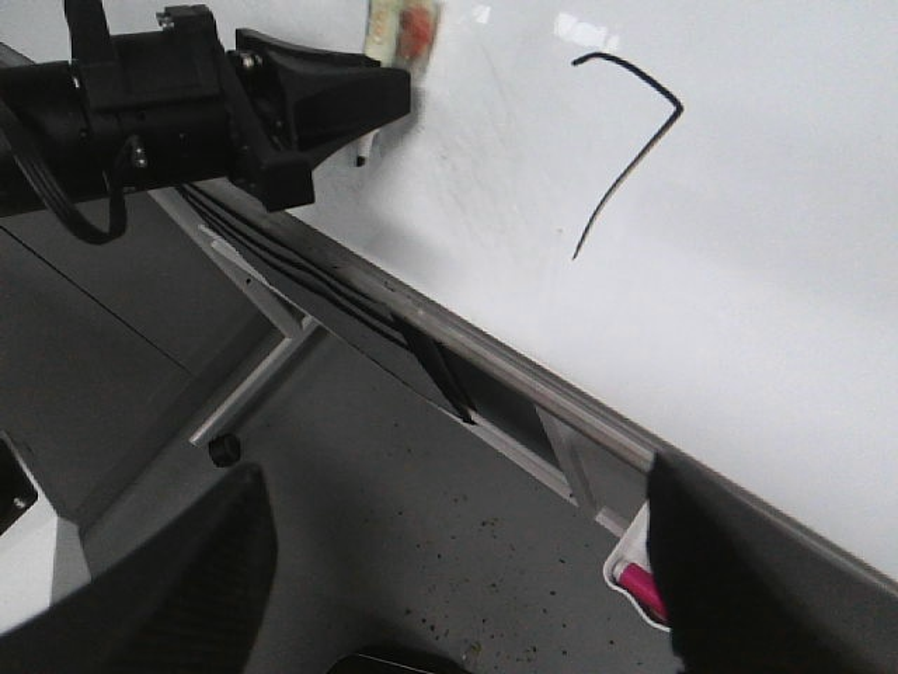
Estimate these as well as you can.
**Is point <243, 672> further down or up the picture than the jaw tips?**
down

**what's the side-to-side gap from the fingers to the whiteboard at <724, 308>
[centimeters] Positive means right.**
10.7

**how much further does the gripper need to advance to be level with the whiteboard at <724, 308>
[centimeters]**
15.4

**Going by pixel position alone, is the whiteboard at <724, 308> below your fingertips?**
no

